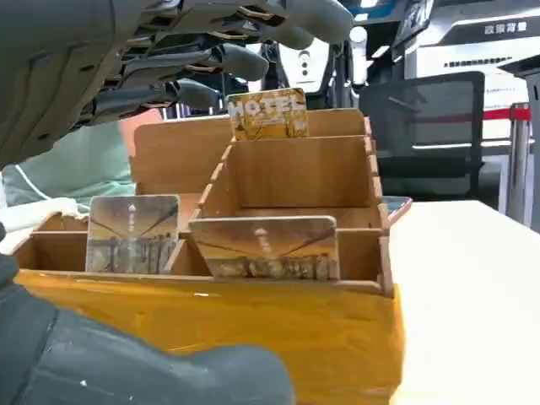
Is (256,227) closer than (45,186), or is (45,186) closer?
(256,227)

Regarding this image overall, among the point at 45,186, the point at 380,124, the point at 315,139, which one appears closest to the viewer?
the point at 315,139

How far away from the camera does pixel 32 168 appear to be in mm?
805

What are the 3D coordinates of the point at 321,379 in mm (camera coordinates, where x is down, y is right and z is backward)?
(80, 23, -162)

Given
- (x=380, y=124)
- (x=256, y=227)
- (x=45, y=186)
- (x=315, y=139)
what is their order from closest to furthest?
(x=256, y=227) < (x=315, y=139) < (x=45, y=186) < (x=380, y=124)

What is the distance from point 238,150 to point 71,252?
0.135 meters

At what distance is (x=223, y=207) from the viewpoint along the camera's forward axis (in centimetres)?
25.3

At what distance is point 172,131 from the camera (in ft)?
1.015

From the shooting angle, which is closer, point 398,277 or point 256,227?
point 256,227

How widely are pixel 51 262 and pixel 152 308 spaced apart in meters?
0.093

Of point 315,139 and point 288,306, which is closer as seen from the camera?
point 288,306

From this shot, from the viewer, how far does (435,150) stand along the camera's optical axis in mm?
1314

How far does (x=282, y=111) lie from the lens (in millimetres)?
263

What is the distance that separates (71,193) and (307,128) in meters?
0.775

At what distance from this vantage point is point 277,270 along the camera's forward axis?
0.157 m

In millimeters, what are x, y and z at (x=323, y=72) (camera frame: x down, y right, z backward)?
(-695, 283, -1934)

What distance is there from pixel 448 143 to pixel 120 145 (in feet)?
3.539

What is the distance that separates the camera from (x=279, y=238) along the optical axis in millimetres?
141

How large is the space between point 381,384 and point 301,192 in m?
0.157

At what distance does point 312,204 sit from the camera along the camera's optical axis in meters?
0.287

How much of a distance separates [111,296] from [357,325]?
117mm

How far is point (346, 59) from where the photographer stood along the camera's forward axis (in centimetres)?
203.0

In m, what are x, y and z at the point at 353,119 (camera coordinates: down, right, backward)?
(-0.068, 0.068, -0.297)
